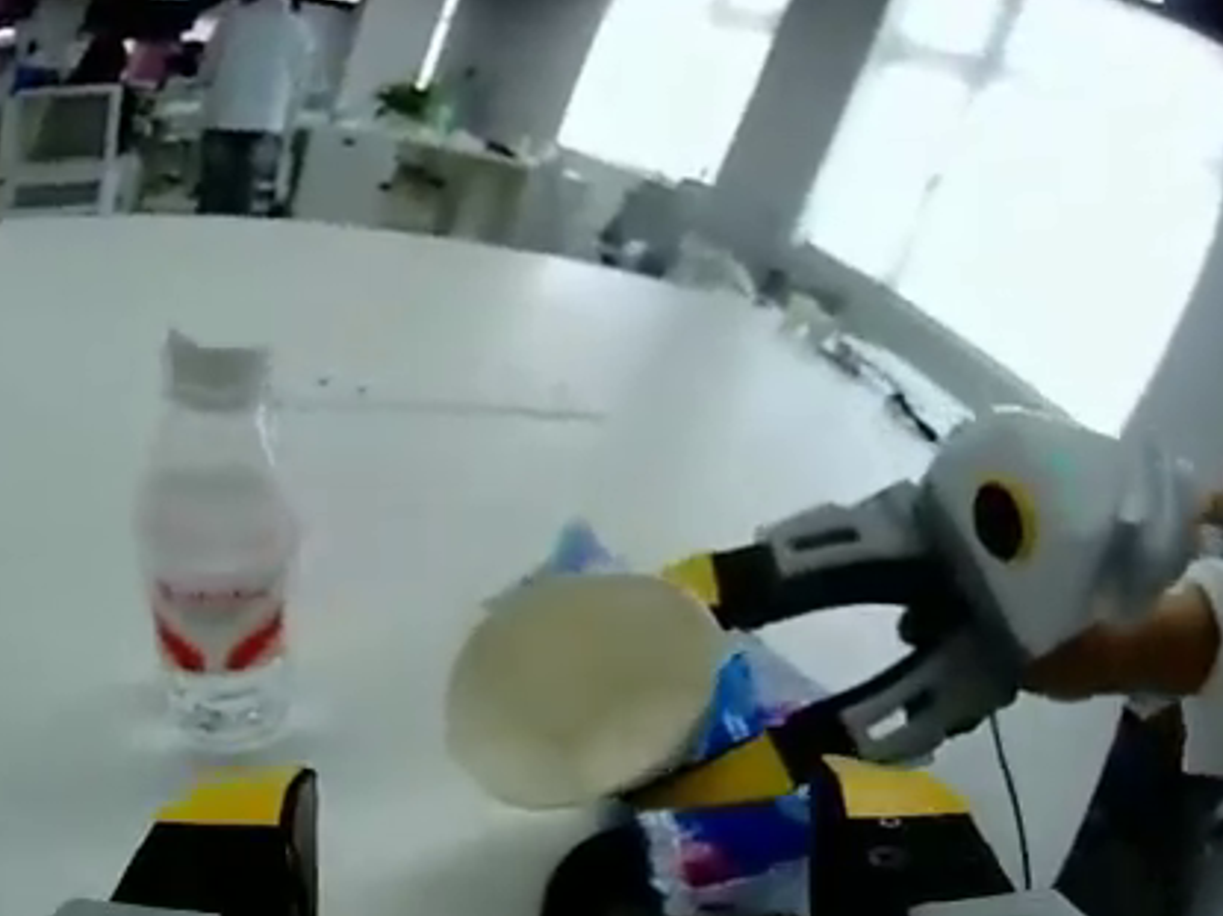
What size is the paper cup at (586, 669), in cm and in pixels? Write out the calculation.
Real size: about 5.9 cm
Opposite edges: (586, 575), (586, 799)
Size in the image = 799 - 575 = 224 px
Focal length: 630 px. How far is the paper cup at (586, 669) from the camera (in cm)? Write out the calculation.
Distance = focal length * real size / size in the image = 630 * 5.9 / 224 = 16.6 cm
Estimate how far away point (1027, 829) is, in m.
0.307
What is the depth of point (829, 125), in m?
2.236
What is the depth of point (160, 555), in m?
0.155
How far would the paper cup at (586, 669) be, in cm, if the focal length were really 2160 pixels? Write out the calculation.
Distance = focal length * real size / size in the image = 2160 * 5.9 / 224 = 56.9 cm
